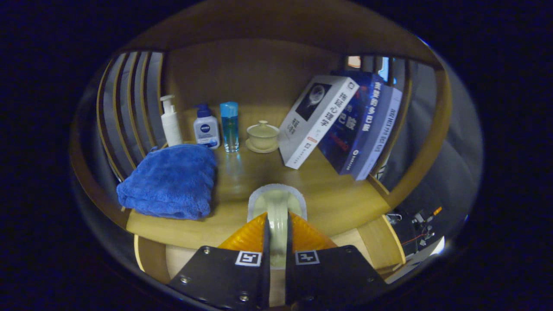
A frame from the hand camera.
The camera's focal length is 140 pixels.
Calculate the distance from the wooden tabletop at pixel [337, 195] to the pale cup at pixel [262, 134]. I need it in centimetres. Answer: 21.7 cm
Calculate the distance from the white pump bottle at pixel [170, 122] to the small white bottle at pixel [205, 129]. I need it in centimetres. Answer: 9.9 cm
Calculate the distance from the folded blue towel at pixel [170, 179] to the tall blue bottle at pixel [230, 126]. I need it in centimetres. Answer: 19.1 cm
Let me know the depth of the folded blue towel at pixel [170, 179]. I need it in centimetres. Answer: 16.6 cm
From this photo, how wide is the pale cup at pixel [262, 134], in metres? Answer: 0.071 m
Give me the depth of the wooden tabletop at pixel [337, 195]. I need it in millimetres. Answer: 256 mm
